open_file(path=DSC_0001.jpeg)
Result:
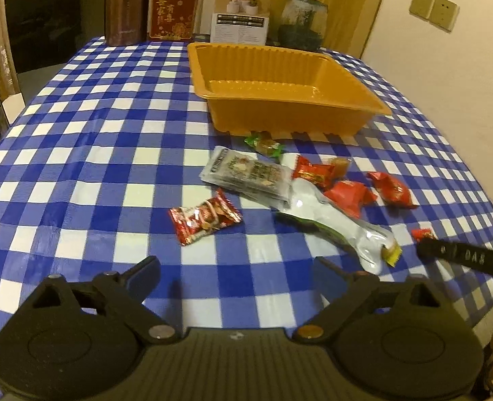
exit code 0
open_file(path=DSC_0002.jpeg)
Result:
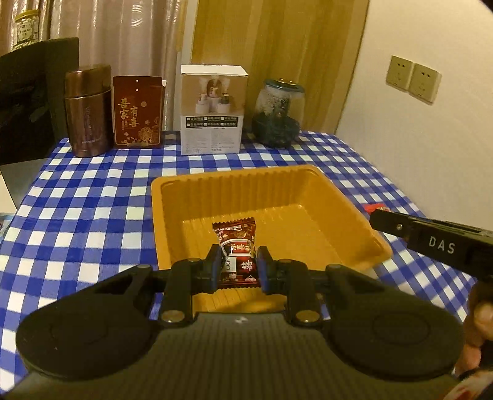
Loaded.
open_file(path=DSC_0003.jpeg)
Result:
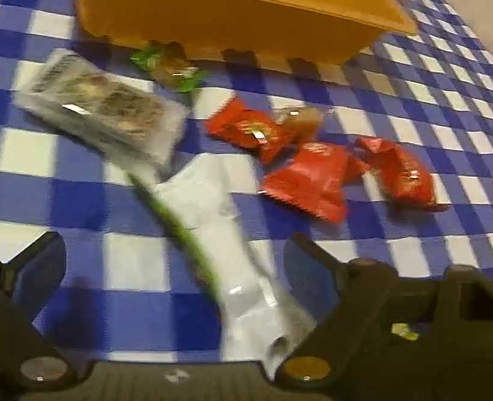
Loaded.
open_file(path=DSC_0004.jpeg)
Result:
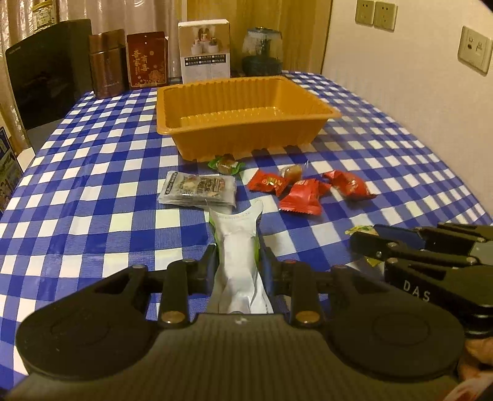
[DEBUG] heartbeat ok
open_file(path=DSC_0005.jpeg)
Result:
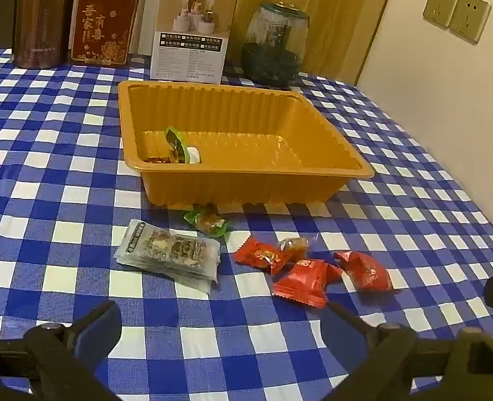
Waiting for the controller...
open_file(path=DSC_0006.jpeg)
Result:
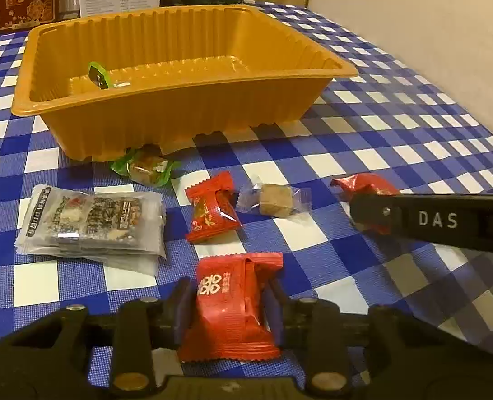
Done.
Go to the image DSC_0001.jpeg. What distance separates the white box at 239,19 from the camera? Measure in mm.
477 millimeters
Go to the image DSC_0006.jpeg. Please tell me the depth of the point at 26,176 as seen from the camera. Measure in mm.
210 millimeters
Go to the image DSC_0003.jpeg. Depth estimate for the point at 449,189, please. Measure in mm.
327 millimeters
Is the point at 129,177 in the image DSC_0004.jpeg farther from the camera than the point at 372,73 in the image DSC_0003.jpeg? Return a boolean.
False
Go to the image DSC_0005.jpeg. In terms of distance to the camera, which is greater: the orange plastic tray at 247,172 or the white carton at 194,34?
The white carton
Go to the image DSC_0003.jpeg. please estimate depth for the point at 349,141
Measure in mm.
309 millimeters
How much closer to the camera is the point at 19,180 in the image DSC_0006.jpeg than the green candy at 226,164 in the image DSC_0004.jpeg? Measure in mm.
98 millimeters
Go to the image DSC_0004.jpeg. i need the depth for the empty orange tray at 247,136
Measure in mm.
315 millimeters
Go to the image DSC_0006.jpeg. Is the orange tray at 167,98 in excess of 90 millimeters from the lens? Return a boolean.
True
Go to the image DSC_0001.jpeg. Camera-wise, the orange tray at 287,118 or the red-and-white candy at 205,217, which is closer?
The red-and-white candy
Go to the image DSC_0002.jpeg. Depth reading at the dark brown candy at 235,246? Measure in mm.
150 millimeters
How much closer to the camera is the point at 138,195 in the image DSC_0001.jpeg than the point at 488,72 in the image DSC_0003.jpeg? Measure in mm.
295 millimeters
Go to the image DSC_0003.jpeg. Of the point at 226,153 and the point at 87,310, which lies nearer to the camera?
The point at 87,310
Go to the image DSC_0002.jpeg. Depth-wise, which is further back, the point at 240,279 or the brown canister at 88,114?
The brown canister at 88,114
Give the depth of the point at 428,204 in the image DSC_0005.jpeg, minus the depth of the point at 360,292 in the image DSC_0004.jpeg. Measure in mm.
463 millimeters
